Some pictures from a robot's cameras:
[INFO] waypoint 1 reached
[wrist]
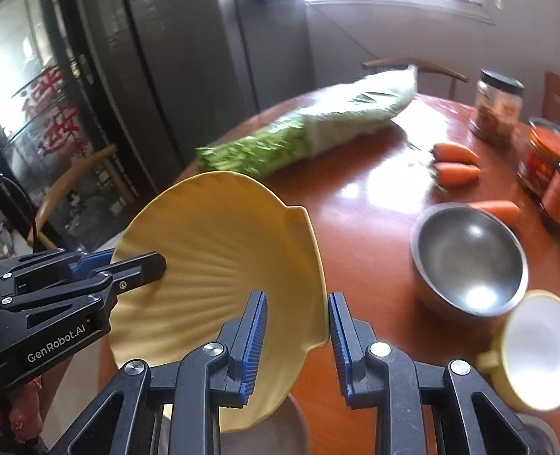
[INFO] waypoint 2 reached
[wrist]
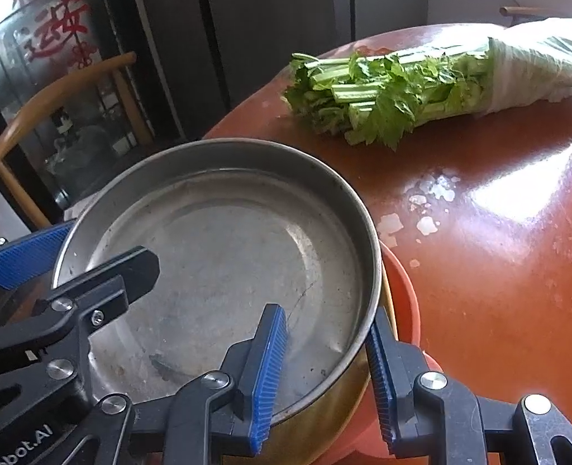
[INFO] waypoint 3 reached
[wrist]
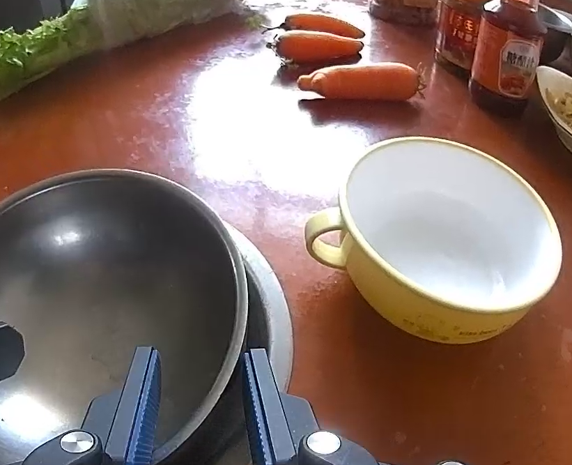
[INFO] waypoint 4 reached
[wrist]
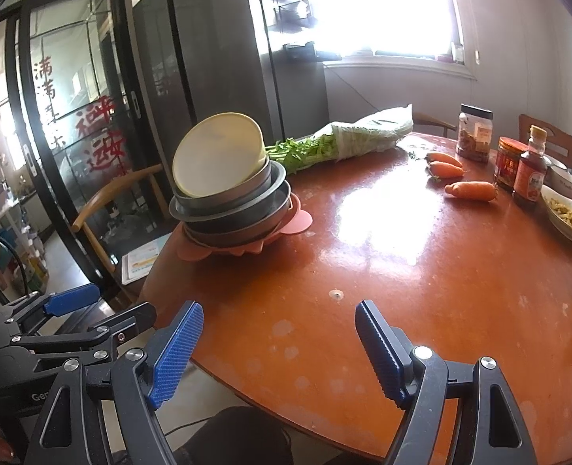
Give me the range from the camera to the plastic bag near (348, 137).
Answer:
About 0.442 m.
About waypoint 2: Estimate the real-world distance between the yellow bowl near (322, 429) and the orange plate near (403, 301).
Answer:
About 0.064 m.
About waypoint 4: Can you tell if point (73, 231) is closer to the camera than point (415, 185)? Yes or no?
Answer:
No.
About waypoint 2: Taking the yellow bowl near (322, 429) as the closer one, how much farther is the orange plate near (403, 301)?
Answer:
About 0.030 m.
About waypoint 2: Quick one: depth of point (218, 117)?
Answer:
About 1.285 m.
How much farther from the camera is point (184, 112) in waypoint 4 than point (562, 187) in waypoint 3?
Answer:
0.836 m.
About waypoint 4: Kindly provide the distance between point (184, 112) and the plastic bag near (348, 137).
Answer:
About 1.057 m.
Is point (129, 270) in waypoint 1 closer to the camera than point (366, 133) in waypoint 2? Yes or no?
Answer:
Yes.
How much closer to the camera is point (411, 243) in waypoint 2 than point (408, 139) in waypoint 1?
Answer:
0.220 m.
